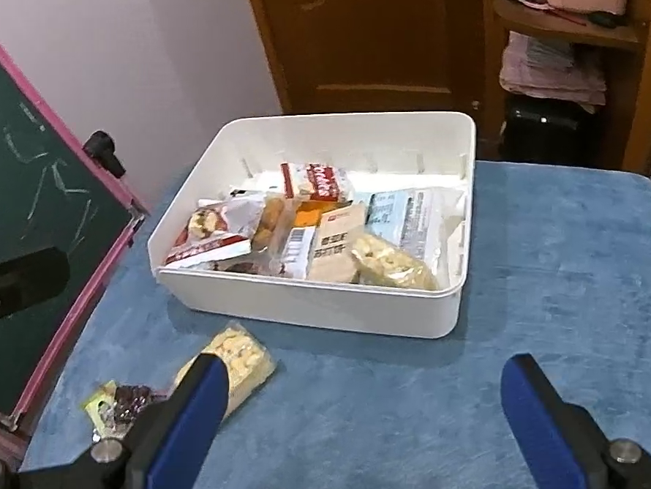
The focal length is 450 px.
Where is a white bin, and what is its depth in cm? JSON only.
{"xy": [397, 143], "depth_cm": 52.0}
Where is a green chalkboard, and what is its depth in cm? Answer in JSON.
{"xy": [6, 170], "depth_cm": 58.4}
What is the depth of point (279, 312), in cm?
40.8
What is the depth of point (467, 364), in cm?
37.2
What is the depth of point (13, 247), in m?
0.590
